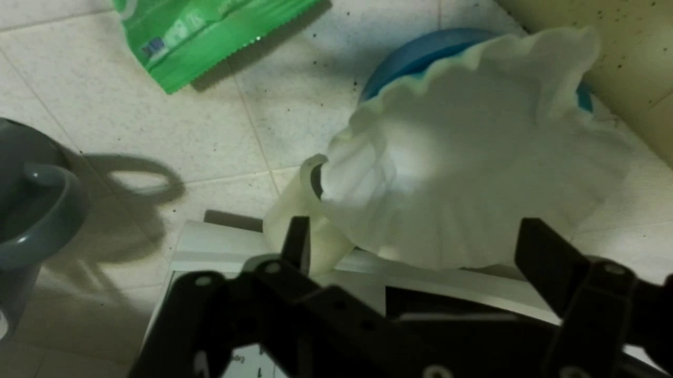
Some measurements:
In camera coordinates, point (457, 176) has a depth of 20 cm.
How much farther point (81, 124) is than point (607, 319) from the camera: 13 cm.
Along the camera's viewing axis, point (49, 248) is 18 cm out.
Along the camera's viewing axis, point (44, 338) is 41 cm out.
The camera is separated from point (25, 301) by 18 cm.
